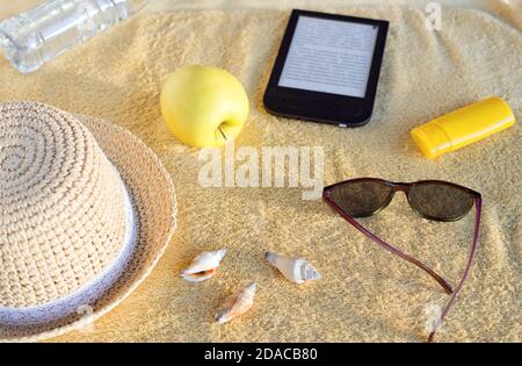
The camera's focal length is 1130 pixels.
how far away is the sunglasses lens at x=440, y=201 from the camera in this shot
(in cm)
Around 101.6 centimetres

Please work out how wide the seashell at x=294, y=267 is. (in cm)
Around 1.9 centimetres

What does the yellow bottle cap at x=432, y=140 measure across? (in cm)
Around 3.7 centimetres

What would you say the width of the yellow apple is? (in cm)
Around 7.7 centimetres

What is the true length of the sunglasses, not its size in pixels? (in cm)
Around 13.7 centimetres

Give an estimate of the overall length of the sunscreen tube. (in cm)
Around 9.5 centimetres

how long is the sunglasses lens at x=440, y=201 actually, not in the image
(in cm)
Around 5.8 centimetres

